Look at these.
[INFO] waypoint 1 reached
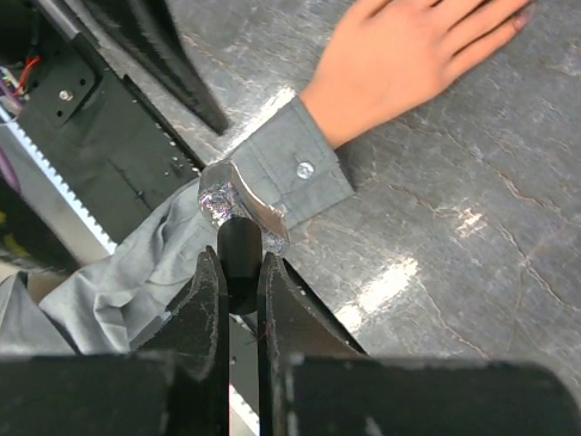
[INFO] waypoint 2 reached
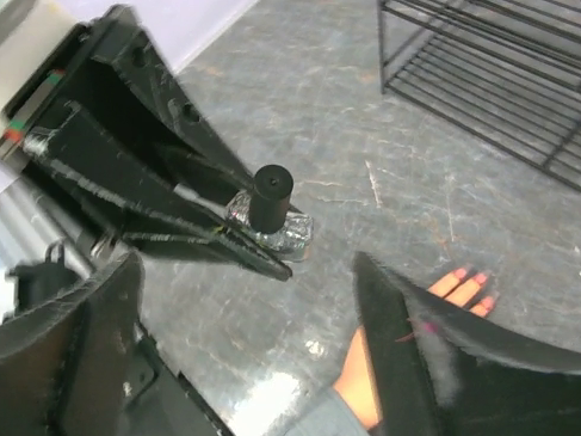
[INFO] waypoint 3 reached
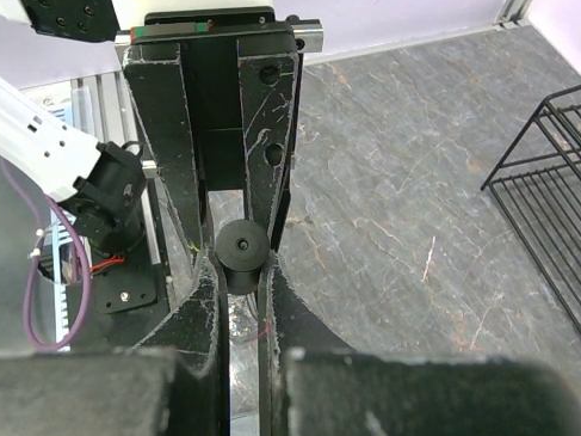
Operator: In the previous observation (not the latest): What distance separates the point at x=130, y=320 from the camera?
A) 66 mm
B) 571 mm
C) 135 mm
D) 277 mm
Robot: C
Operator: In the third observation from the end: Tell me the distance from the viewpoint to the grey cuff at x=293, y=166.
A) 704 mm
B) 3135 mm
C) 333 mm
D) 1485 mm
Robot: C
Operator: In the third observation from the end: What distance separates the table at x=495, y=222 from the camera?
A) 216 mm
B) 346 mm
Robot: B
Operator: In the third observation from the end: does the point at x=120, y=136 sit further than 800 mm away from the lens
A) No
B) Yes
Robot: A
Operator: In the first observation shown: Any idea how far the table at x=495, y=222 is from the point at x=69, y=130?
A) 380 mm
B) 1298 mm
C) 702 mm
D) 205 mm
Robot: A
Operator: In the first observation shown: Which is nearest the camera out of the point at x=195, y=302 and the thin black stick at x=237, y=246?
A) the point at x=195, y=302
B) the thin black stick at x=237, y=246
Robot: A
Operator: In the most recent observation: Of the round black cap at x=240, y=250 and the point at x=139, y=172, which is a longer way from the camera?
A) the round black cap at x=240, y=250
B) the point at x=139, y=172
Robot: B
